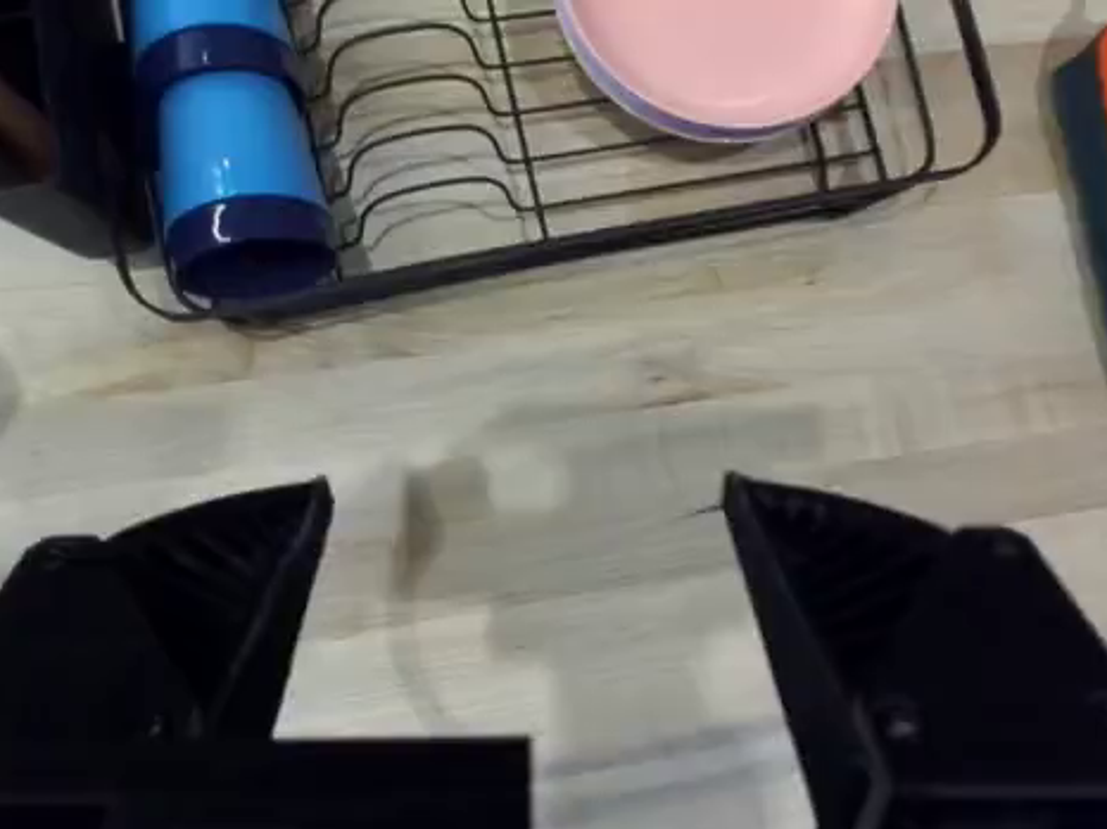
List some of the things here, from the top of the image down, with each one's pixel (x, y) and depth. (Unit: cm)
1. pink plate: [756, 65]; 44.3 cm
2. black dish rack: [464, 141]; 47.4 cm
3. blue cup: [245, 217]; 36.7 cm

